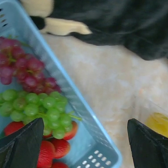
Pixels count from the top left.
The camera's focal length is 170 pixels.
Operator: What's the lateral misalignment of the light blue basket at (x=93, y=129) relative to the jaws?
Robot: right: 1.4 centimetres
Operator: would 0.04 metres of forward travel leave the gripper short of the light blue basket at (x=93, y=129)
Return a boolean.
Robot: true
